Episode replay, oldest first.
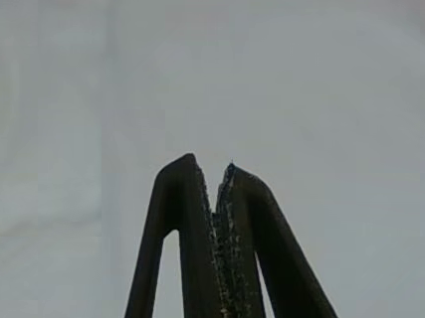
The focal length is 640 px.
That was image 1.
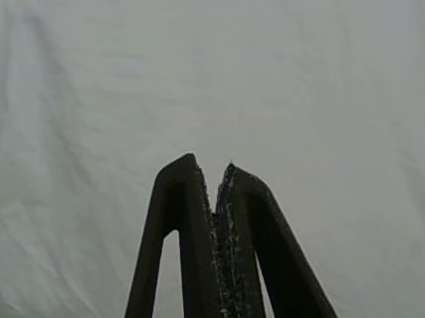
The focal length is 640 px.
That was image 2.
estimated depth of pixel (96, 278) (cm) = 35.3
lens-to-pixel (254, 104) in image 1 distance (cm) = 58.0
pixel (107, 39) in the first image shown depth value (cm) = 83.8
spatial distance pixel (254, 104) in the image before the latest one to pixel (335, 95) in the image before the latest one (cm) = 6.9
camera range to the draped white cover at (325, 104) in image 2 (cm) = 35.4
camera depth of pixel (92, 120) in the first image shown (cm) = 69.8
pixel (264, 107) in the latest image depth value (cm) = 35.3
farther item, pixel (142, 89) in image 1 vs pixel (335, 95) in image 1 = pixel (142, 89) in image 1
